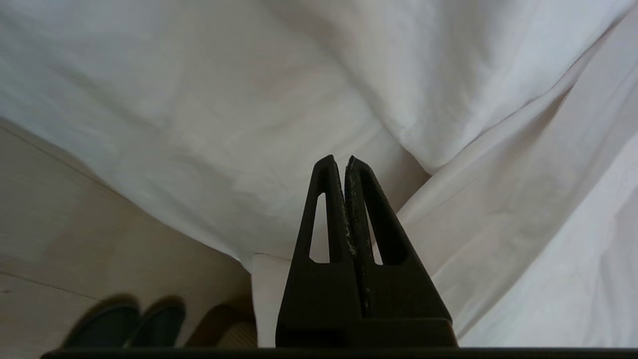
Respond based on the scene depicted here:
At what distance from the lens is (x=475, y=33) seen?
128mm

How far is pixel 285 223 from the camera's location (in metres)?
0.213

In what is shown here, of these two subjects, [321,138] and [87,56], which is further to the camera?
[321,138]

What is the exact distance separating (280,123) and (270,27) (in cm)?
4.7

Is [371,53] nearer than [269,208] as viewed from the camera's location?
Yes

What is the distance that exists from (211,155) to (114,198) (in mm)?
589

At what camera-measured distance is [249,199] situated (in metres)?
0.193

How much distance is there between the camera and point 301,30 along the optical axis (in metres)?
0.138

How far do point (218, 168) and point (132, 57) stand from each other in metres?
0.065

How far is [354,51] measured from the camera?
0.139m

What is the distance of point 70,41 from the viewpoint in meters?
0.119

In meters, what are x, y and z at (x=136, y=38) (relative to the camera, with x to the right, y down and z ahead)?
(-0.070, -0.054, 0.124)

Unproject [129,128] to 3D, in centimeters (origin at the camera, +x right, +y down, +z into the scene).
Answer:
(-9.1, -2.4, 15.5)

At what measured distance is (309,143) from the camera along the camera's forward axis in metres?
0.175

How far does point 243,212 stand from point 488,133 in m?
0.154

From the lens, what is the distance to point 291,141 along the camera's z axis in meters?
0.173

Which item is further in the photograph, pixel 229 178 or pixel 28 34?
pixel 229 178

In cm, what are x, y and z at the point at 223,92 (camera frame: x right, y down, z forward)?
(-4.5, -4.1, 15.1)

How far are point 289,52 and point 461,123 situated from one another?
0.291 ft

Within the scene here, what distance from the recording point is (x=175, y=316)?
0.809 m
